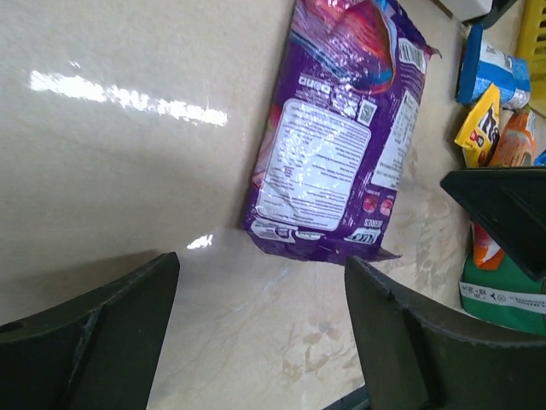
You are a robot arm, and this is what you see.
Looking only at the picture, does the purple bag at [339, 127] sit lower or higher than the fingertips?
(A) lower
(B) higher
(B)
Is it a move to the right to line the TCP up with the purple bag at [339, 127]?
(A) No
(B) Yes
(B)
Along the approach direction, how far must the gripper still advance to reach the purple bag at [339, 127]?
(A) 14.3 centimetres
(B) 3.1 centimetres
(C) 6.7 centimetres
(C)
